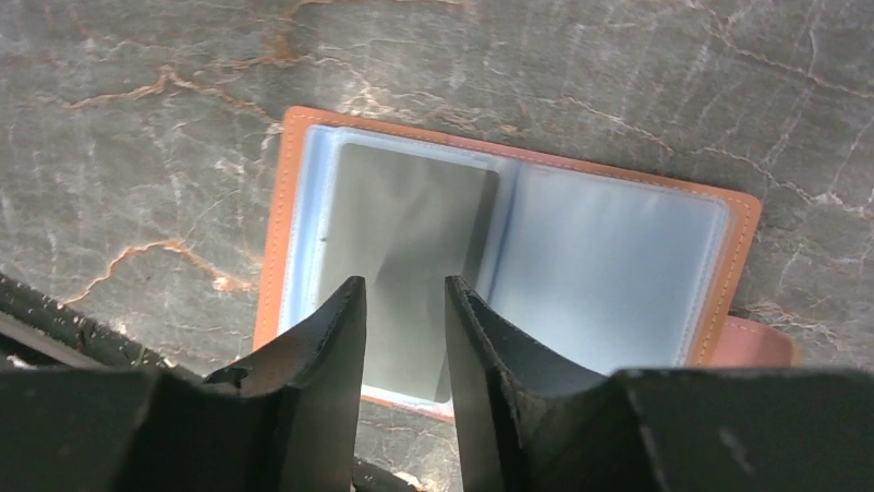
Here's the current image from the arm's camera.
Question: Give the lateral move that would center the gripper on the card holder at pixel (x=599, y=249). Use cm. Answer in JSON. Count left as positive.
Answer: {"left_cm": -6.1}

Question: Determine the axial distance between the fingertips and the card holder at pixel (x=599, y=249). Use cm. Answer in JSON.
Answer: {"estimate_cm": 0.8}

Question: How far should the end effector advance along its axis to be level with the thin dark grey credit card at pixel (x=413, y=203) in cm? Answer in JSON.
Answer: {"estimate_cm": 2.7}

